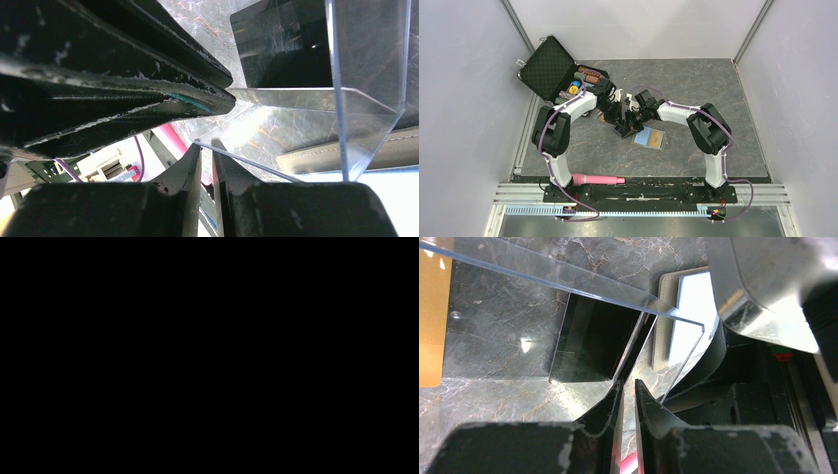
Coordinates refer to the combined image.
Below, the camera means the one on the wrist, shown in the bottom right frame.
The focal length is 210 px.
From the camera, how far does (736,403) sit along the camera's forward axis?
0.080 m

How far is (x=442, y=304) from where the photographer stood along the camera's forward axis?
11.5cm

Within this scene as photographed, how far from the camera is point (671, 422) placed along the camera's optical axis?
77mm

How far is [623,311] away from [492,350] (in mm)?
96

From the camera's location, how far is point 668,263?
17.3 centimetres

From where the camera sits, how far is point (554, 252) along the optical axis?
0.128 metres

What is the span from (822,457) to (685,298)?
0.146 meters

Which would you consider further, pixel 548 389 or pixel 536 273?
pixel 548 389

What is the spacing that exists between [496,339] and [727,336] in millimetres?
138

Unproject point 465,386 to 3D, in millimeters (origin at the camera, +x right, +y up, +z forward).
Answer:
(-114, -20, 145)

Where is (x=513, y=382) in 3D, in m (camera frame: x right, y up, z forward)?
(-0.090, -0.020, 0.161)

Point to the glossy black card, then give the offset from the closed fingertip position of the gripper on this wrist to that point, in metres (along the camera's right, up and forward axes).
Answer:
(589, 341), offset (-0.032, 0.031, 0.024)

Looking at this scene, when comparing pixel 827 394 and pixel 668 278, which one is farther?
pixel 668 278

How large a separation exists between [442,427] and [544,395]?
70 millimetres

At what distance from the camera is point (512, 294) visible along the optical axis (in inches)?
5.08

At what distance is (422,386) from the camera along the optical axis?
5.18 inches

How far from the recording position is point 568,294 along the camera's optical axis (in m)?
0.147

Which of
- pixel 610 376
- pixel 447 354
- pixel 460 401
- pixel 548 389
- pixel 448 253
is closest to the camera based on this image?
pixel 448 253
